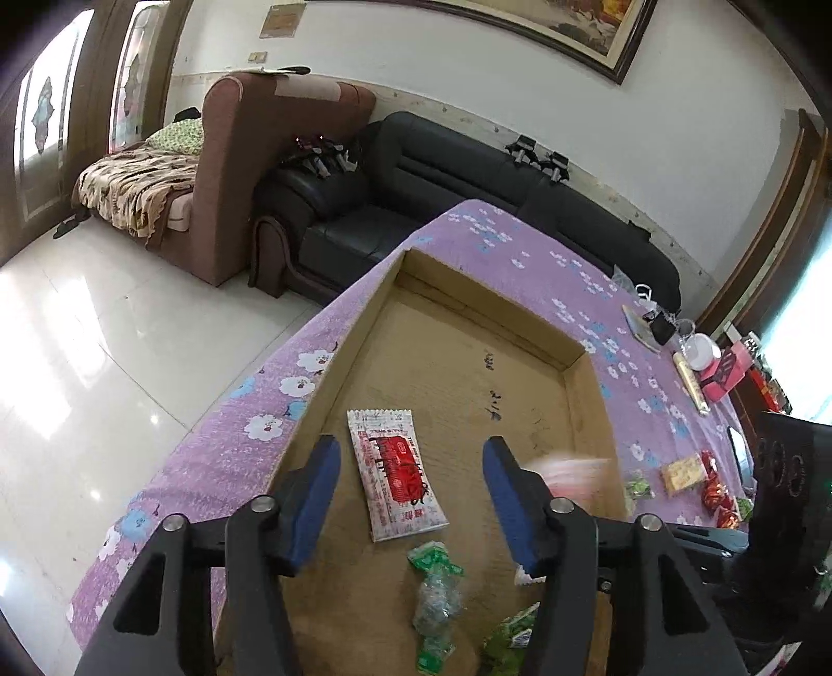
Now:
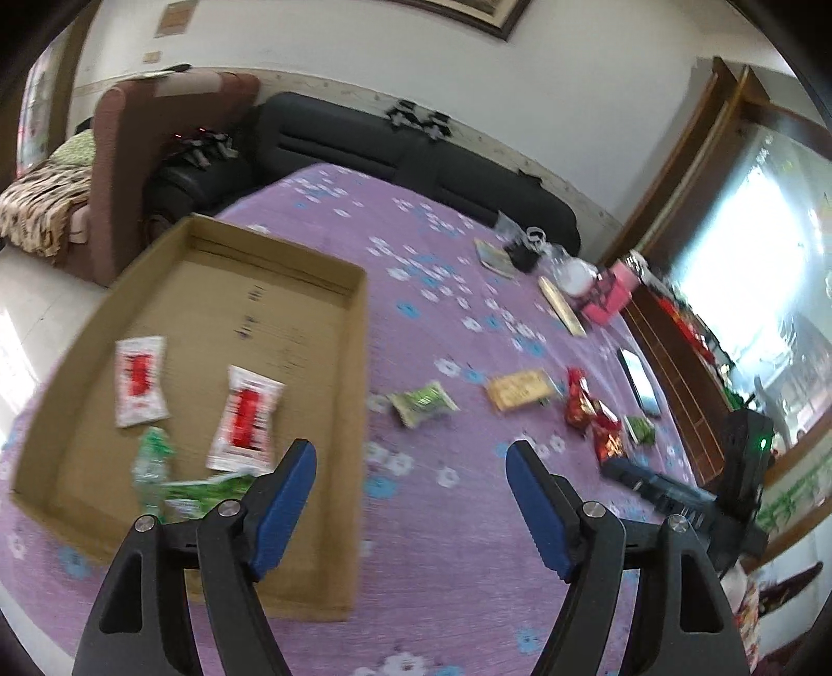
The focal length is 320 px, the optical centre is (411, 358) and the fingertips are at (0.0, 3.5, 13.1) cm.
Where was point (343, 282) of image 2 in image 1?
[561, 356]
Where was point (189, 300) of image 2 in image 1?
[421, 359]
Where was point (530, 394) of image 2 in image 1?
[690, 480]
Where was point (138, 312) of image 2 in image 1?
[357, 366]
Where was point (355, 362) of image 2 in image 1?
[602, 452]
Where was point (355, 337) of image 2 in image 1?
[593, 424]
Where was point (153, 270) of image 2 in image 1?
[372, 314]
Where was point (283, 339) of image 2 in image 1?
[528, 422]
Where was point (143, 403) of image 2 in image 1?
[418, 513]
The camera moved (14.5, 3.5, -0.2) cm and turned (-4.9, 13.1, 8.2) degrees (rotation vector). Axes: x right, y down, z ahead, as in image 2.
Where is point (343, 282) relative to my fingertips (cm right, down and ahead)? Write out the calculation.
Same point in image 1: (561, 356)
Lens distortion: too large to triangulate
Depth by eye ≈ 31.4 cm
Right of the camera ≈ -6.9 cm
Down from the camera ≈ -7.7 cm
From the fingertips = (right, down, depth) − fingertips = (-6.9, -7.7, 31.4) − (0.0, 3.5, 13.1) = (-6.9, -11.2, 18.3) cm
Between the fingers? no
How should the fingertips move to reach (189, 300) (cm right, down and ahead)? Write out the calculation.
Same point in image 1: (421, 359)
Lens distortion: too large to triangulate
Depth by eye ≈ 22.5 cm
Right of the camera ≈ -19.2 cm
Down from the camera ≈ -5.0 cm
From the fingertips = (right, down, depth) − fingertips = (-19.2, -5.0, 22.5) − (0.0, 3.5, 13.1) = (-19.2, -8.5, 9.4) cm
Between the fingers? no
